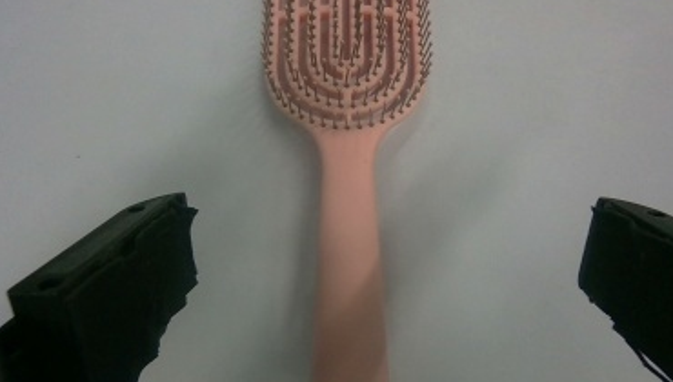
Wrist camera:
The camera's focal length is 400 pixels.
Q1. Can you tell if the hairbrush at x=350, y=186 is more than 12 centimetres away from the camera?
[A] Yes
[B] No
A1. A

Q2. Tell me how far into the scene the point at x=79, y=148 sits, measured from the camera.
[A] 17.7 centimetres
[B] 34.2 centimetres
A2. A

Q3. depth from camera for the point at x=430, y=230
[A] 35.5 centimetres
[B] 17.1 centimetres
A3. B

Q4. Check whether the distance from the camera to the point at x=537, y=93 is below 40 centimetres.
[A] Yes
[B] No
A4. A

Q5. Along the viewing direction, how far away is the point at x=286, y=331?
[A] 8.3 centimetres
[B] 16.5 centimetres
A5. B

